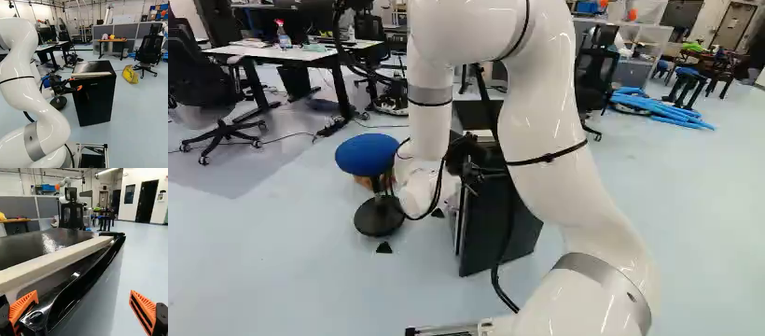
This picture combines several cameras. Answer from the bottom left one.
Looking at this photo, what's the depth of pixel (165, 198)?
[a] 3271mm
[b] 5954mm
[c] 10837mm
b
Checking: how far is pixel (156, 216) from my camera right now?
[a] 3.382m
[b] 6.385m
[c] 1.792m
b
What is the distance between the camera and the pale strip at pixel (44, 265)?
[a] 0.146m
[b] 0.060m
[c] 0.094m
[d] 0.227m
d
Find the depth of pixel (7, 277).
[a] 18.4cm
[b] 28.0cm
a
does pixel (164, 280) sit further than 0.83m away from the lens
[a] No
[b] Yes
b
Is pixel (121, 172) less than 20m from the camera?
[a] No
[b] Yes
b
